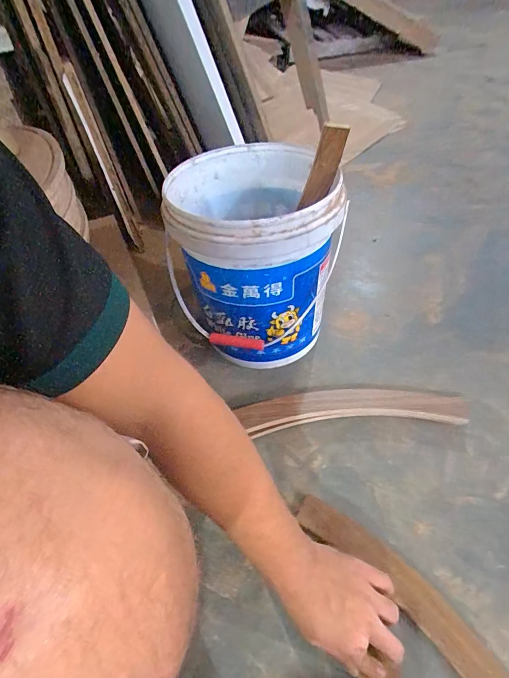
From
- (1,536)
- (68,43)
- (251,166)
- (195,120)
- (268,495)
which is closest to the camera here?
(1,536)

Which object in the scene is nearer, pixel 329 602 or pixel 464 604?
pixel 329 602

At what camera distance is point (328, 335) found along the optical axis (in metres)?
0.808

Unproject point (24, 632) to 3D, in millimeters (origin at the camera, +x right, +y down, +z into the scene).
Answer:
(-56, 71, 88)

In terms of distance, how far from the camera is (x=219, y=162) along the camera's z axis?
2.251 feet

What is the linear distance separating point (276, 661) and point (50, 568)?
48.8 centimetres

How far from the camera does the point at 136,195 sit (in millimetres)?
1070

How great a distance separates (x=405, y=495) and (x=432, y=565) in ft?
0.308

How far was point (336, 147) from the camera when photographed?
1.814 feet

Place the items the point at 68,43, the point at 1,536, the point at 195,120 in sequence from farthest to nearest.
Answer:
the point at 195,120 → the point at 68,43 → the point at 1,536

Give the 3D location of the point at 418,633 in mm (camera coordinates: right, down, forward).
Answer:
(200, 359, 446)

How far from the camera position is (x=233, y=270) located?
562mm

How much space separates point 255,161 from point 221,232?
27.8cm

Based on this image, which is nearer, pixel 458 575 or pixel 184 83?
pixel 458 575

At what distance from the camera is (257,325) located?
65.7 cm

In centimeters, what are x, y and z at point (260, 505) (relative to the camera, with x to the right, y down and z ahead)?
(0.5, 15.9, 34.8)

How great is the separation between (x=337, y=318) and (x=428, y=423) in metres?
0.309

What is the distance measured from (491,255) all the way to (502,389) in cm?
41.4

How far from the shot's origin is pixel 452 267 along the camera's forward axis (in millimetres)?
920

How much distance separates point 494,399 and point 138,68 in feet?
3.891

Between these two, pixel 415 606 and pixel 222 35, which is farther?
pixel 222 35

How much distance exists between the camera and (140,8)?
0.805m

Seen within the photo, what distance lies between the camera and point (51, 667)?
90 millimetres
